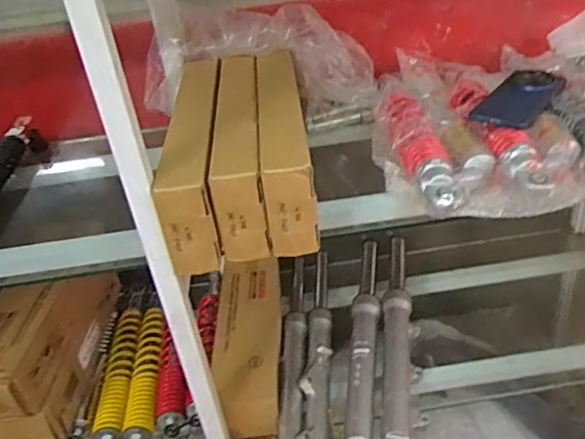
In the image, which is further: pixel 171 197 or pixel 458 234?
pixel 458 234

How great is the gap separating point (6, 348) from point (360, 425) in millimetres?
495

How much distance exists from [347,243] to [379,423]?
400 millimetres

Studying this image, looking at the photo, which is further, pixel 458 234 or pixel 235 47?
pixel 458 234

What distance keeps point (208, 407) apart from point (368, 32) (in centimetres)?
74.8

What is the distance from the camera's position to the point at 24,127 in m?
0.925

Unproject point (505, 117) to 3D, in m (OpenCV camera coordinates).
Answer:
(0.278, -0.133, 0.703)

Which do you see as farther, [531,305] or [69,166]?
[531,305]

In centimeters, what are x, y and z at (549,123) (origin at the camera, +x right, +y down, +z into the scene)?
(33.1, -12.3, 69.3)

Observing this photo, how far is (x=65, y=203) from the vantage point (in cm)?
99.4

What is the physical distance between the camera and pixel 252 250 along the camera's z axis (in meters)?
0.629

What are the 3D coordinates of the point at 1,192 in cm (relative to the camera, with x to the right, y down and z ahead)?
(-42.6, -4.1, 83.2)

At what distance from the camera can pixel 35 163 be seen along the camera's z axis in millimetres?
898

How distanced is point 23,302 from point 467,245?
82.6 cm

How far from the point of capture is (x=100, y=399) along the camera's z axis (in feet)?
3.007

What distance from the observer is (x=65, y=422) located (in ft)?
2.708

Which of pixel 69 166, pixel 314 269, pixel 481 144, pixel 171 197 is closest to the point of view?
pixel 171 197

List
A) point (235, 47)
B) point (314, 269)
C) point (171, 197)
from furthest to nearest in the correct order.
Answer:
1. point (314, 269)
2. point (235, 47)
3. point (171, 197)

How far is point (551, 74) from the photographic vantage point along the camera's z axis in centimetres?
77.7

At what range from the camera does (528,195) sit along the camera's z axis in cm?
63.6

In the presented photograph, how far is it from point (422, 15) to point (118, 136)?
87.7 centimetres

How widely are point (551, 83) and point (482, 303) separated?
0.609m

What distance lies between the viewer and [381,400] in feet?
2.826
